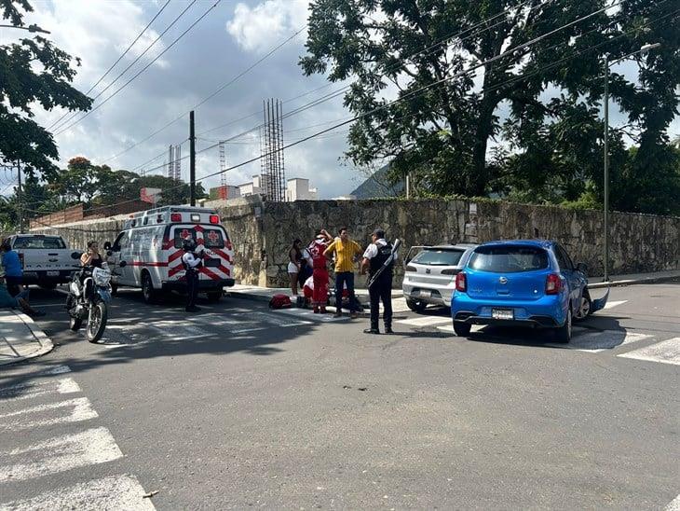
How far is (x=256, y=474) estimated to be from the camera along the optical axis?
3740mm

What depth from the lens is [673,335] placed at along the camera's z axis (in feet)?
30.1

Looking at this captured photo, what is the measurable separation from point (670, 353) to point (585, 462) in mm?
4776

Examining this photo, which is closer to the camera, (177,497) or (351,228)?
(177,497)

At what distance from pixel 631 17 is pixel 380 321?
19.5 m

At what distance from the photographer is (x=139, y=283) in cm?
1488

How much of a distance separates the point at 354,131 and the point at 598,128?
1081 cm

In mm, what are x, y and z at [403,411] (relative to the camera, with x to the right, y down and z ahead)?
(606, 1482, 5086)

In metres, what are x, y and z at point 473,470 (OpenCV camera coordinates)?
(0.95, 1.52, 3.79)

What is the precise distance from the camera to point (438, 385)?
601cm

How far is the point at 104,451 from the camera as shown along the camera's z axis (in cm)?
421

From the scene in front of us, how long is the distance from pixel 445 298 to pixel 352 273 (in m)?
2.07

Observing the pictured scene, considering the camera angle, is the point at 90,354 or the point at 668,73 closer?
the point at 90,354

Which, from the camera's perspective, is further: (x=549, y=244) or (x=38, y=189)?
(x=38, y=189)

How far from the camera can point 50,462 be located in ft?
13.3

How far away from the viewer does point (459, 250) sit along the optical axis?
11.9 meters

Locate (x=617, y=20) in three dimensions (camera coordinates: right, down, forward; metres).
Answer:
(11.54, -9.80, 22.30)

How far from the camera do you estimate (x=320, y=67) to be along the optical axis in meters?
26.6

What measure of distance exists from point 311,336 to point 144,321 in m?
4.14

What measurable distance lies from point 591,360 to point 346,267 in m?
5.41

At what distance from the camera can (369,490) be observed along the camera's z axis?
11.4 feet

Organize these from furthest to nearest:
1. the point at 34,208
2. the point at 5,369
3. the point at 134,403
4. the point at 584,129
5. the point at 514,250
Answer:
1. the point at 34,208
2. the point at 584,129
3. the point at 514,250
4. the point at 5,369
5. the point at 134,403

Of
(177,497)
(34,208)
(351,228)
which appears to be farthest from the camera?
(34,208)
